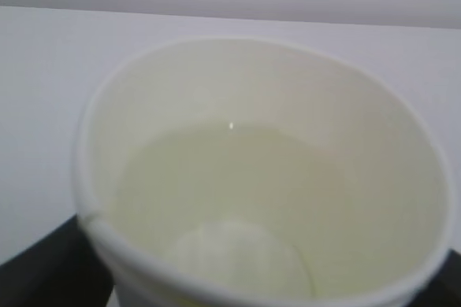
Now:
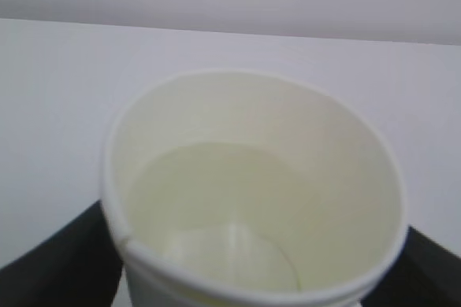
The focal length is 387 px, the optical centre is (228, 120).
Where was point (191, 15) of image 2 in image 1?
[184, 1]
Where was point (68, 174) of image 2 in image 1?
[54, 168]
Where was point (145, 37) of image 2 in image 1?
[136, 24]
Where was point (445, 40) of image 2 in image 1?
[447, 25]
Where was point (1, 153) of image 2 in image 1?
out of view
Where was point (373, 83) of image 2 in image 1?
[377, 69]
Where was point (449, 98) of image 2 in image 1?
[456, 82]
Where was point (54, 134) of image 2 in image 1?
[39, 126]
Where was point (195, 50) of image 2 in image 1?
[189, 37]
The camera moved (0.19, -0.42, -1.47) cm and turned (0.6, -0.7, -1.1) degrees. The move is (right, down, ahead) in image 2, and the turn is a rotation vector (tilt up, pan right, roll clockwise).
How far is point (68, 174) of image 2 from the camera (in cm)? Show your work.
In image 1: (54, 168)
Lens distortion: small
With the camera's turn undone = (54, 168) rotated by (-0.6, 0.7, 1.1) degrees = (59, 169)
Parallax in x = 59 - 68 = -9 px, too small to triangulate
Depth ≈ 19.3 cm
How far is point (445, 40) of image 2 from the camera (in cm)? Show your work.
In image 1: (447, 25)
Lens distortion: small
With the camera's turn undone = (447, 25) rotated by (-0.6, 0.7, 1.1) degrees = (454, 33)
Parallax in x = 454 - 445 = 9 px, too small to triangulate
Depth ≈ 41.3 cm
